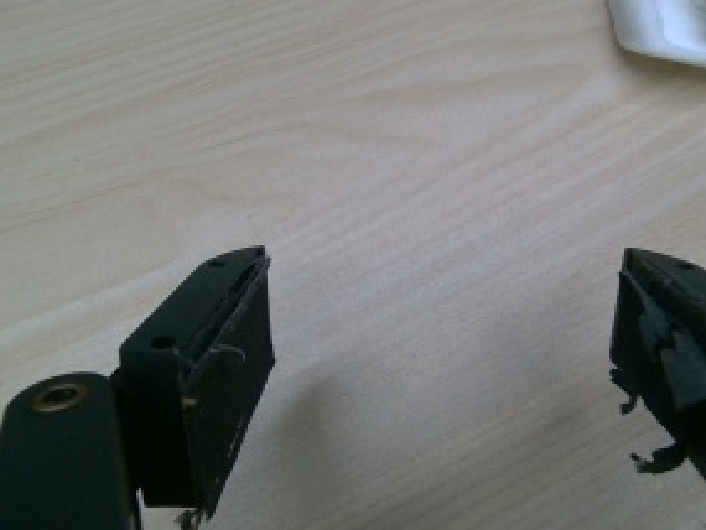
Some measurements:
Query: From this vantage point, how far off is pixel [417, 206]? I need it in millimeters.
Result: 137 mm.
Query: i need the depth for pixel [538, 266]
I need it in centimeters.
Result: 12.6 cm.
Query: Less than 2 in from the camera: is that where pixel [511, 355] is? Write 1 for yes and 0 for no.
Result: 0
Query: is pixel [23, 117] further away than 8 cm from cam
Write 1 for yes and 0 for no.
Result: 1
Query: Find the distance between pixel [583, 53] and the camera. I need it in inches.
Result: 6.2 in.
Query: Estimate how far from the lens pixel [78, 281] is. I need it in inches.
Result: 5.4 in.
